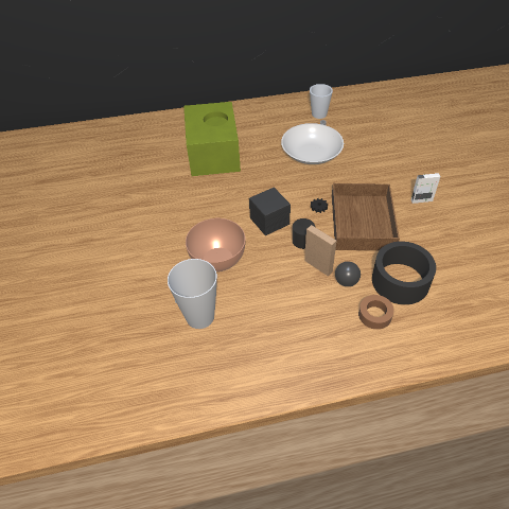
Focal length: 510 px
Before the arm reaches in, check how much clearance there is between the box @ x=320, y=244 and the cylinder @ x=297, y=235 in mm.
20 millimetres
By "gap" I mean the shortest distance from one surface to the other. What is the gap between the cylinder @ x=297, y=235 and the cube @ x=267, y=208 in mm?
26 millimetres
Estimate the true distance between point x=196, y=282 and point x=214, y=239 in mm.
132 millimetres
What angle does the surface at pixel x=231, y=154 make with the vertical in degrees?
0 degrees
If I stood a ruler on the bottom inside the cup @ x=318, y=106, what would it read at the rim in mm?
56 millimetres
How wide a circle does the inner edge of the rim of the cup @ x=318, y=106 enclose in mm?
45 millimetres
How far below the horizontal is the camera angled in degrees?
50 degrees
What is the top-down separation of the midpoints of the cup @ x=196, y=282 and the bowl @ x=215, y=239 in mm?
120 millimetres
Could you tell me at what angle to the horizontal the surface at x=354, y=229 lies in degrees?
0 degrees
